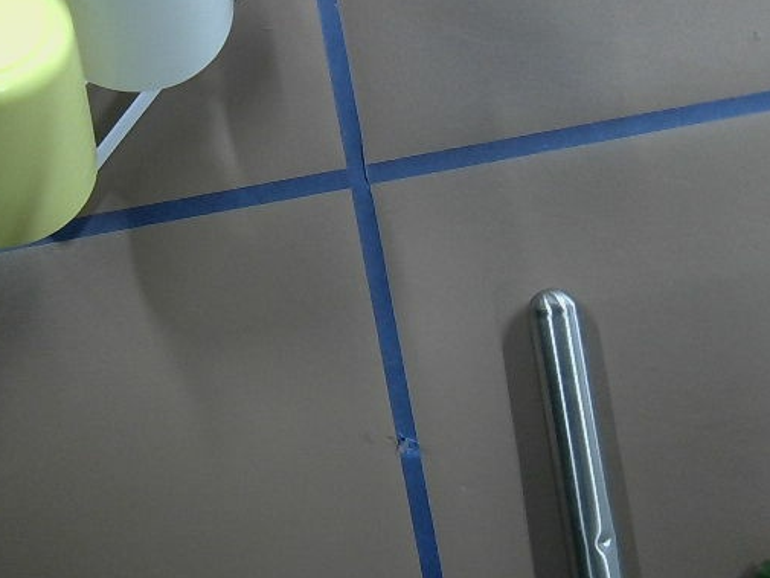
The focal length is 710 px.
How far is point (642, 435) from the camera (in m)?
0.347
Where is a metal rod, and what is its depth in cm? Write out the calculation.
Position in the image: (557, 340)
Edge pixels: (562, 477), (603, 469)
Apparent size = sqrt((603 - 562)**2 + (477 - 469)**2) = 42 px
True size ~ 1.9 cm
Depth = focal length * true size / apparent size = 710 * 1.9 / 42 = 32.1 cm
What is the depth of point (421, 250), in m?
0.345
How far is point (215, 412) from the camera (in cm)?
34.5
